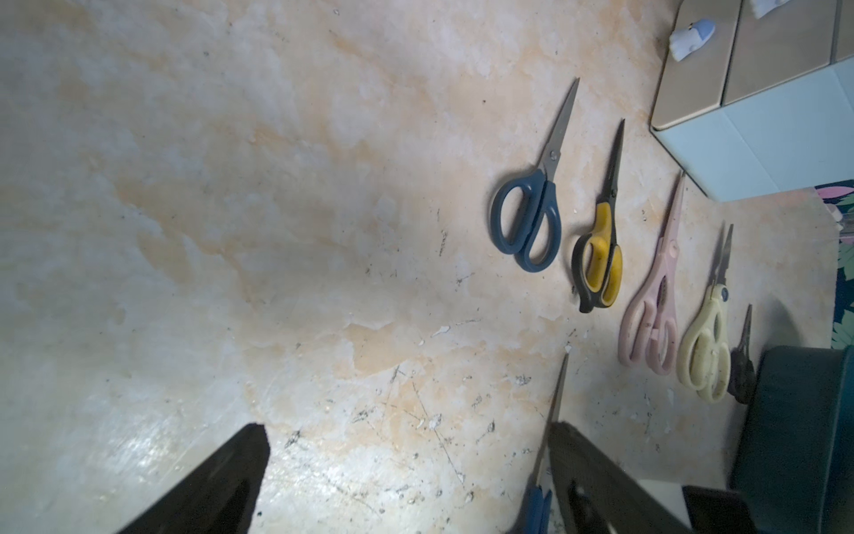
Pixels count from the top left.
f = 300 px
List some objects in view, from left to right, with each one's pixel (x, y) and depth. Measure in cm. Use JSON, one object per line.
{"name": "dark blue scissors", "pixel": [538, 188], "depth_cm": 22.3}
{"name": "yellow and black scissors", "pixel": [597, 262], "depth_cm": 25.0}
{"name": "pink scissors", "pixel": [656, 340], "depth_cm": 28.1}
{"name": "cream scissors", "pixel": [703, 363], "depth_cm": 31.1}

